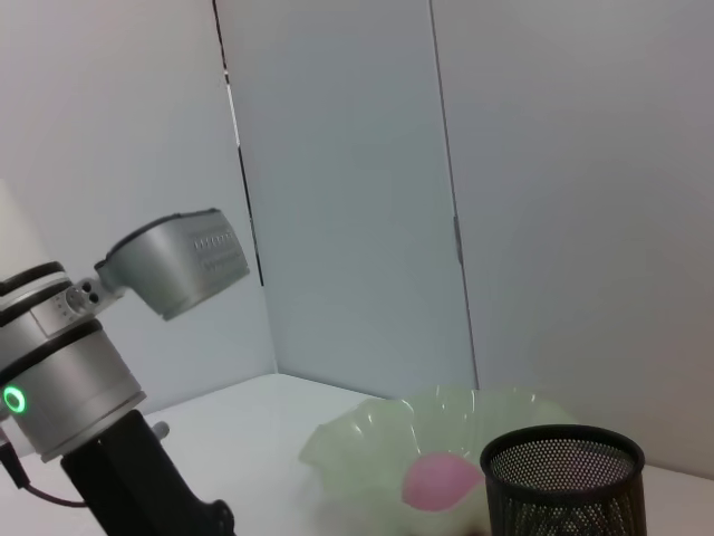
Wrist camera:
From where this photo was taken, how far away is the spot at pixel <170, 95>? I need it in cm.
89.5 cm
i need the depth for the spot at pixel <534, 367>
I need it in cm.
62.1 cm
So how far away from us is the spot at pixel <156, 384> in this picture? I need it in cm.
90.0 cm
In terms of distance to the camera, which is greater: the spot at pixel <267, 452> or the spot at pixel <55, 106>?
the spot at pixel <55, 106>
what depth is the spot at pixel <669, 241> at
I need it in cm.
49.8 cm
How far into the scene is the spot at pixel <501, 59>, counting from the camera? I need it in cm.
57.5 cm
